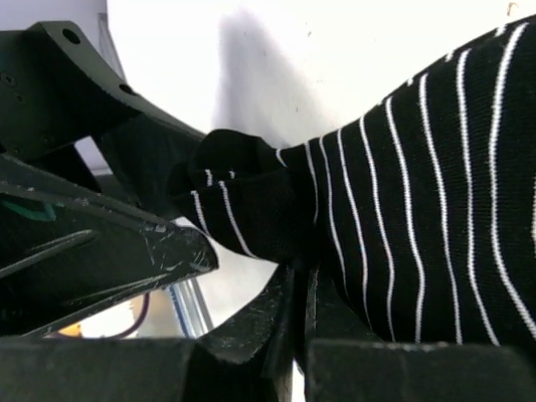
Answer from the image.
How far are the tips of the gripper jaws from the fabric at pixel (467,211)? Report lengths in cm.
about 7.5 cm
